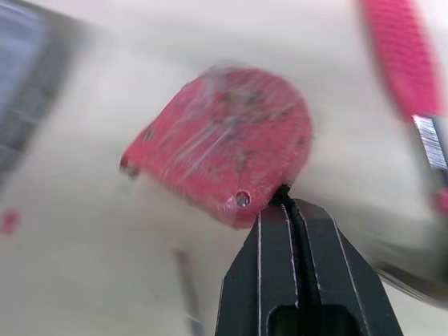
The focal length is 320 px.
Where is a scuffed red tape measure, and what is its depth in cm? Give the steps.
Pixel: (230, 139)
Edge pixels: (181, 194), (286, 81)
Span in pixels = sqrt((286 - 181)**2 + (194 - 81)**2) = 154 px
True span ~ 5.3 cm
Distance from the camera = focal length * true span / span in pixels = 320 * 5.3 / 154 = 11.0 cm
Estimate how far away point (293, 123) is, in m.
0.105
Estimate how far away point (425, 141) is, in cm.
12.9
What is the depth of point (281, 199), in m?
0.098
